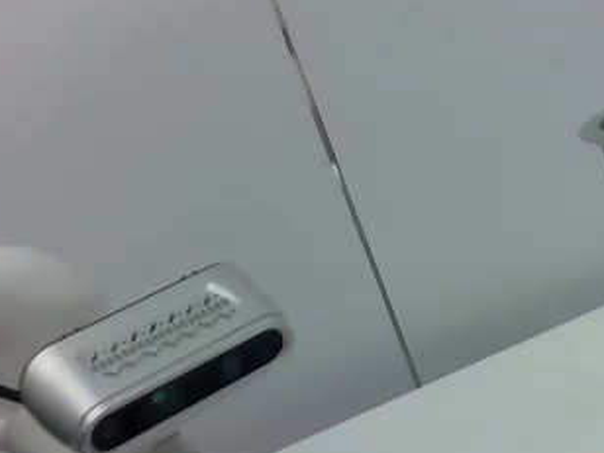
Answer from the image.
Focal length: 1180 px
range the spot at pixel column 450, row 389 to the spot at pixel column 210, row 393 (cm): 37.5
lens-to-spot at pixel column 269, row 399 distance (cm): 94.7
the spot at pixel column 504, row 69 depth (from camera) (cm): 89.8
